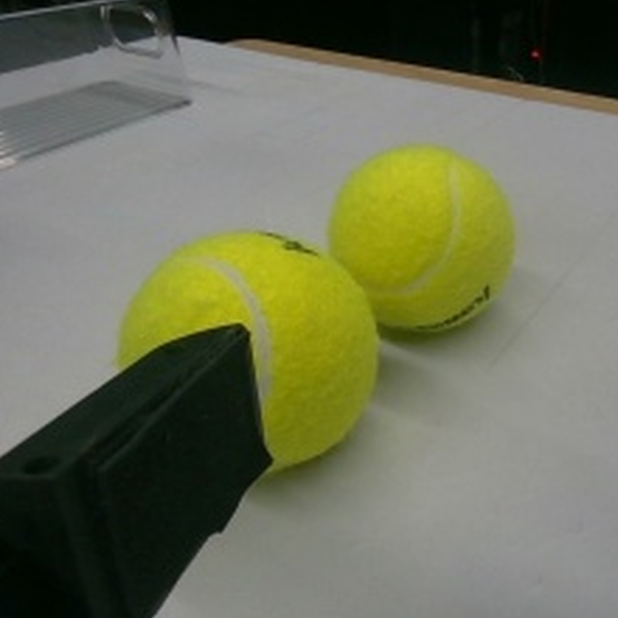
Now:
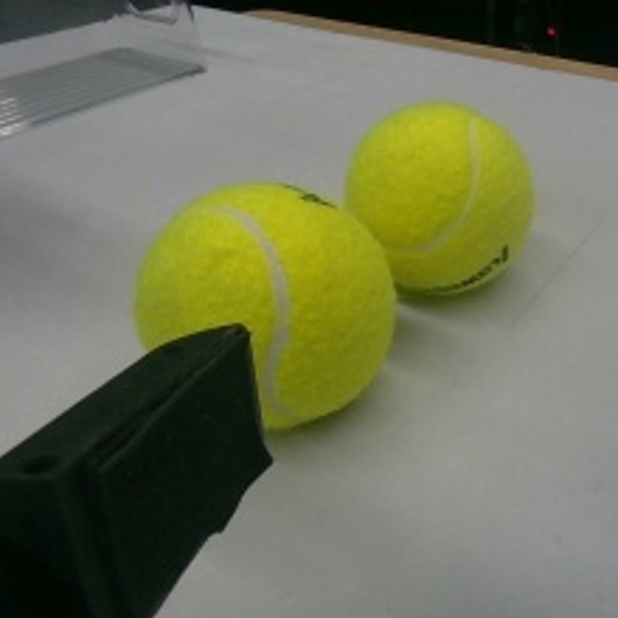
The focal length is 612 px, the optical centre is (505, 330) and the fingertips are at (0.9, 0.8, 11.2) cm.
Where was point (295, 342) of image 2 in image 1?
[278, 391]
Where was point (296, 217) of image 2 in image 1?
[279, 267]
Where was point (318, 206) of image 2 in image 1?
[300, 254]
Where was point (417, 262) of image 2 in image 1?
[399, 303]
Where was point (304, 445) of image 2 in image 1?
[288, 489]
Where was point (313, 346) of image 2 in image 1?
[296, 395]
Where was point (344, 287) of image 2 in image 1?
[326, 335]
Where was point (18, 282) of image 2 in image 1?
[5, 321]
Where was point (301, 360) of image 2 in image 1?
[285, 409]
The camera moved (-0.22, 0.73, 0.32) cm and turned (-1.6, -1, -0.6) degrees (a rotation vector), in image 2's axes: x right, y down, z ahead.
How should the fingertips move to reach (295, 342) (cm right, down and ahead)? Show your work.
Same point in image 1: (278, 391)
Lens distortion: small
Without the rotation = (278, 391) rotated by (1.6, 1, 0.6) degrees = (290, 371)
Parallax in y = 371 - 342 = 29 px
Pixels from centre = 371 - 330 = 41 px
Depth = (focal length · move down - pixels from centre · move ahead) / parallax = (612 · 0.73 - 41 · 0.32) / 29 = (446.76 - 13.12) / 29 = 433.64 / 29 = 15.0 cm
Right of the camera = (x - centre x) · depth / focal length = (295 - 505) · 15.0 / 612 = -5.1 cm
Down from the camera = (y - centre y) · depth / focal length = (342 - 330) · 15.0 / 612 = 0.3 cm
Offset = (right, down, depth) - fingertips = (-5.1, 0.3, 15.0) - (0.9, 0.8, 11.2) = (-6.0, -0.5, 3.8) cm
Would closing now pinch that exact spot? no
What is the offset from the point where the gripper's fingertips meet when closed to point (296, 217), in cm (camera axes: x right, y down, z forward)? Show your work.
Same point in image 1: (279, 267)
Lens distortion: small
Without the rotation = (279, 267) rotated by (1.6, 1, 0.6) degrees = (291, 248)
Parallax in y = 248 - 217 = 31 px
Pixels from centre = 248 - 330 = -82 px
Depth = (focal length · move down - pixels from centre · move ahead) / parallax = (612 · 0.73 - (-82) · 0.32) / 31 = (446.76 - (-26.24)) / 31 = 473 / 31 = 15.3 cm
Right of the camera = (x - centre x) · depth / focal length = (296 - 505) · 15.3 / 612 = -5.2 cm
Down from the camera = (y - centre y) · depth / focal length = (217 - 330) · 15.3 / 612 = -2.8 cm
Offset = (right, down, depth) - fingertips = (-5.2, -2.8, 15.3) - (0.9, 0.8, 11.2) = (-6.1, -3.6, 4.1) cm
Would closing now pinch that exact spot? no
